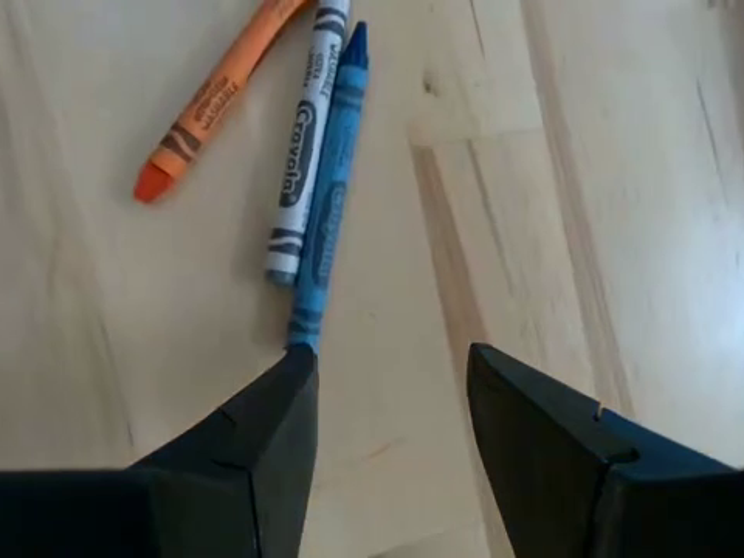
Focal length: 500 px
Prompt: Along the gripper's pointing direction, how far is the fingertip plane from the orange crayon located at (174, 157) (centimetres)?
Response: about 3.1 centimetres

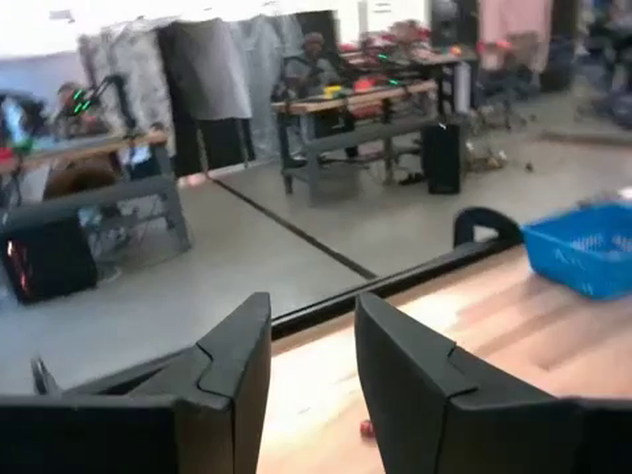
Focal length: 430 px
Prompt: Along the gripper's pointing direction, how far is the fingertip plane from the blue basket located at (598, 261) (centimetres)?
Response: about 30.0 centimetres

